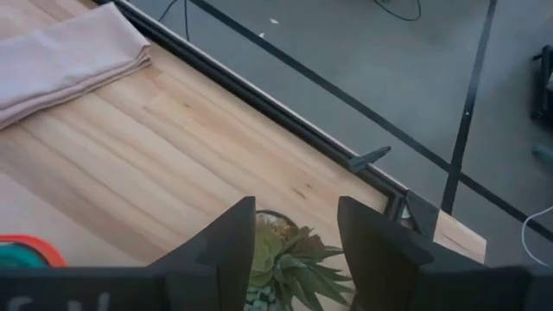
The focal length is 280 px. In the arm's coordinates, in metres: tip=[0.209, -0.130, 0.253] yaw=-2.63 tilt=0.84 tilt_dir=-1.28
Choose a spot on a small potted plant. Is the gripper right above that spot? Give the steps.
Small potted plant: pixel (281, 263)
Spot straight below the gripper: (229, 265)
Offset right in the image ≈ 0.042 m
Offset up in the image ≈ -0.004 m
Image right, in the arm's axes = (cos(yaw), sin(yaw)) = (cos(-2.63), sin(-2.63)) = (-0.872, -0.490)
Image up, in the arm's axes = (-sin(yaw), cos(yaw)) = (0.490, -0.872)
Move = offset right · image right + offset up · image up = 0.042 · (-0.872, -0.490) + (-0.004) · (0.490, -0.872) = (-0.039, -0.017) m
Target = tip + move = (0.209, -0.130) + (-0.039, -0.017) = (0.170, -0.147) m
Distance to move = √((-0.039)² + (-0.017)²) = 0.043 m
Lined up (within 0.02 m)? 0.043 ≥ 0.02, so no
